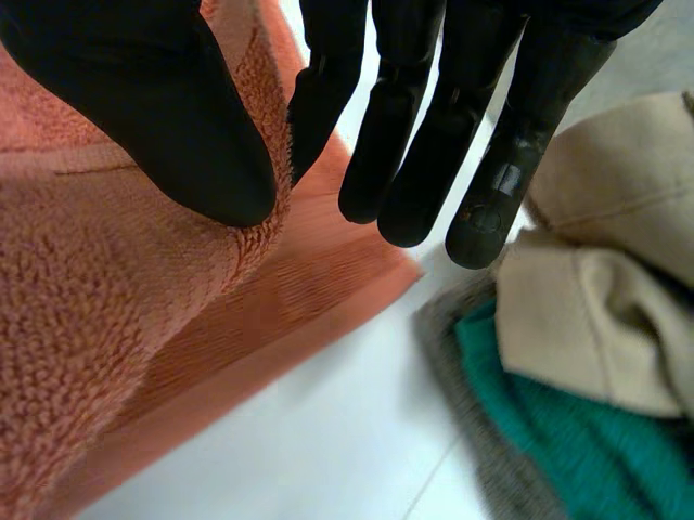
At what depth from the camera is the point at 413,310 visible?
0.268m

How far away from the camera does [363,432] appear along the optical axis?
0.661 ft

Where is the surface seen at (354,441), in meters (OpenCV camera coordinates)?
(0.005, 0.085, 0.196)

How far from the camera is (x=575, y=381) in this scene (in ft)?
0.517

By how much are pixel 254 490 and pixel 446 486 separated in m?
0.114

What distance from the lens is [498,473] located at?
22.9 centimetres

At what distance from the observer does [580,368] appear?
0.155 meters

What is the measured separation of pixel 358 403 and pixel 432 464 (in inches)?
2.22

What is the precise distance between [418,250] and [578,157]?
14.1 cm

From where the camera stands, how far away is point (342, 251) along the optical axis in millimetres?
247

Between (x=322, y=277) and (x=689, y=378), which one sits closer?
(x=689, y=378)

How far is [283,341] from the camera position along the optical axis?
193mm

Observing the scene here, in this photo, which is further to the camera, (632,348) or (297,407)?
(297,407)

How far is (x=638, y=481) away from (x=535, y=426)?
4.0cm

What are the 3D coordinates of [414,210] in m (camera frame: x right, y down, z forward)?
(0.021, -0.014, 0.127)

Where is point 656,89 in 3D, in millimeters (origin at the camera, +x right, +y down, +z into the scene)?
(362, -193, 489)

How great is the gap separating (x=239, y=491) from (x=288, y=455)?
2.5 cm

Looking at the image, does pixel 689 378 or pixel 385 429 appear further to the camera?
pixel 385 429

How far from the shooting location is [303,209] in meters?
0.240

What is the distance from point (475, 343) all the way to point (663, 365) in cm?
7.5

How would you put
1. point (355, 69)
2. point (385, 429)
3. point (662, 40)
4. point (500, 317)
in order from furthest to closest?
point (662, 40)
point (385, 429)
point (500, 317)
point (355, 69)

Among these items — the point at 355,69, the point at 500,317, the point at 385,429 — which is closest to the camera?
the point at 355,69

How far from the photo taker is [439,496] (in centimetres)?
21.7
